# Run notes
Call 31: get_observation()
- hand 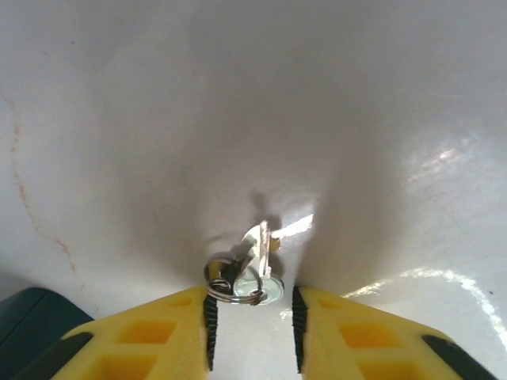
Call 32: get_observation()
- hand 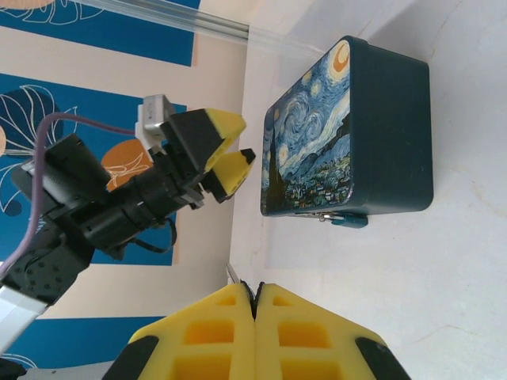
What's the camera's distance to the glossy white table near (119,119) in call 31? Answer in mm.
69
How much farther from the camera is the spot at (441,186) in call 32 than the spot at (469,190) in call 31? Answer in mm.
159
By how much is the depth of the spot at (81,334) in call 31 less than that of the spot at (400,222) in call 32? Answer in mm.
195
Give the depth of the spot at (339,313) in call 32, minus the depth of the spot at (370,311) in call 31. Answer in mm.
251
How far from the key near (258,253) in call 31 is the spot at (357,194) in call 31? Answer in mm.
30
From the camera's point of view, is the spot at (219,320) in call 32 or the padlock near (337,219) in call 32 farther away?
padlock near (337,219) in call 32
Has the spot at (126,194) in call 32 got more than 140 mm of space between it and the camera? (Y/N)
Y
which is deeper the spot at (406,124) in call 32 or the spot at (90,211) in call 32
spot at (90,211) in call 32
